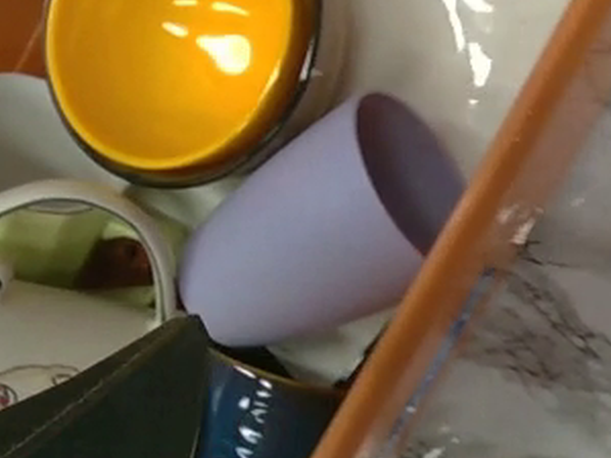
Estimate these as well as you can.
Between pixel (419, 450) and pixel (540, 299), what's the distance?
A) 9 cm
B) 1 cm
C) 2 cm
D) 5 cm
A
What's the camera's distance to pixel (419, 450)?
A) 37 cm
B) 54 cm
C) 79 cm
A
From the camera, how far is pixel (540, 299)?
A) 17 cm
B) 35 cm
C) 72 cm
B
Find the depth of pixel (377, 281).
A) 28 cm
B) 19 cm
A
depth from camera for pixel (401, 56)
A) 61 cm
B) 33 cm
B
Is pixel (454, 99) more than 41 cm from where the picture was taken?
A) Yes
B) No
B
